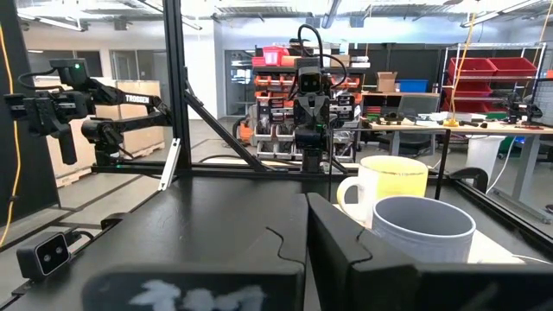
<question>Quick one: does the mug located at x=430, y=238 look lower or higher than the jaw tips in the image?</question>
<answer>lower</answer>
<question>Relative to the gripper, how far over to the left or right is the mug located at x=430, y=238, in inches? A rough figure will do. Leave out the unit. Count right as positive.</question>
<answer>+4</answer>
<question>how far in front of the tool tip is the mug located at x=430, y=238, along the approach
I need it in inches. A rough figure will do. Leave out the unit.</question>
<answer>4</answer>
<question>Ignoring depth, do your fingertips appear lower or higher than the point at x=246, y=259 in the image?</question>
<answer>higher</answer>
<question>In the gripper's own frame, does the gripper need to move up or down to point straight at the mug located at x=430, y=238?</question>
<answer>down</answer>
